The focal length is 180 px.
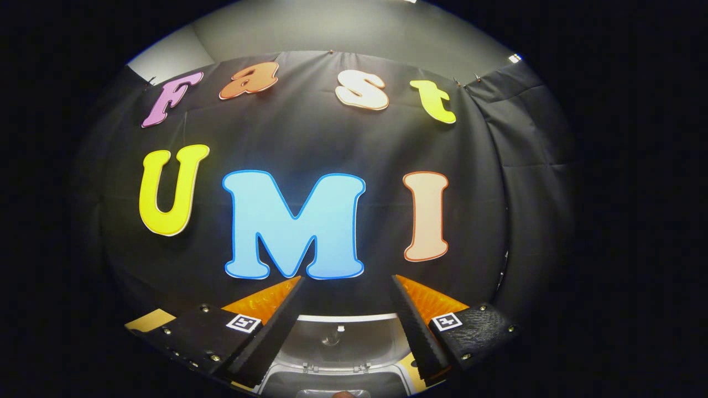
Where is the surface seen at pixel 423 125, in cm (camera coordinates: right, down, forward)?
(25.2, -30.8, 51.9)

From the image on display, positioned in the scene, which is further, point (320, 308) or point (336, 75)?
point (336, 75)

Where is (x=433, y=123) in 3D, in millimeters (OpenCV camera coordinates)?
(298, -331, 528)

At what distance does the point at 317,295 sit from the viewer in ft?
1.251

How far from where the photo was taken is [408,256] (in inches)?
17.72

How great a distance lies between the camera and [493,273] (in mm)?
456

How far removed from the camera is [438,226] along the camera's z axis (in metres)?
0.478

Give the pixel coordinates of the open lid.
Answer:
(340, 337)

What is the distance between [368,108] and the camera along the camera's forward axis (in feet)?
1.606

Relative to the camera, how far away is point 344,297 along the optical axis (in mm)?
397

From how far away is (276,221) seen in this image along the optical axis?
1.263 ft

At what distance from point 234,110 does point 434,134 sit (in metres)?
0.656

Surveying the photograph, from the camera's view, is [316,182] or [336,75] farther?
[336,75]

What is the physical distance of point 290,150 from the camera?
419mm

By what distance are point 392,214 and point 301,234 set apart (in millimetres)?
241

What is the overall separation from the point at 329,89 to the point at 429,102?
38.8 cm

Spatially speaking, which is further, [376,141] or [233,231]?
[376,141]

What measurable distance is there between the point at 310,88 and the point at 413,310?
0.652m
